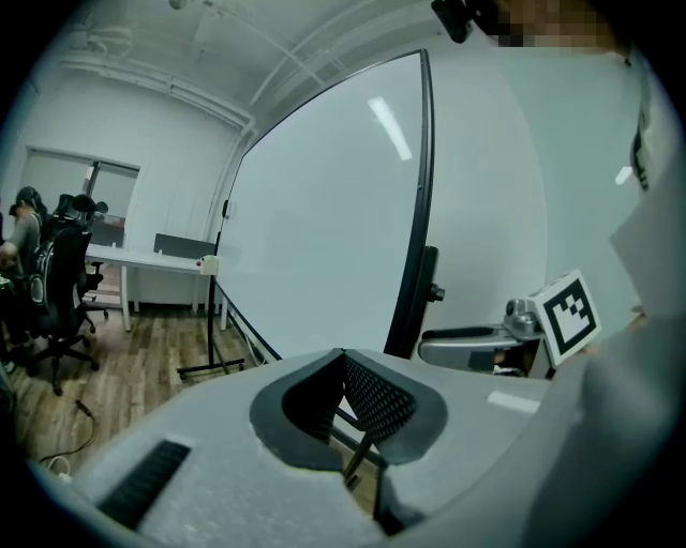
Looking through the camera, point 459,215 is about 56.9 centimetres away.
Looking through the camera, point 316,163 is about 35.8 centimetres away.
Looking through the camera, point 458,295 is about 55.0 centimetres away.
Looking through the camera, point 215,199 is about 183.0 centimetres away.
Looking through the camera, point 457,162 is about 57.2 centimetres away.
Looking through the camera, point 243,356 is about 135.5 centimetres away.
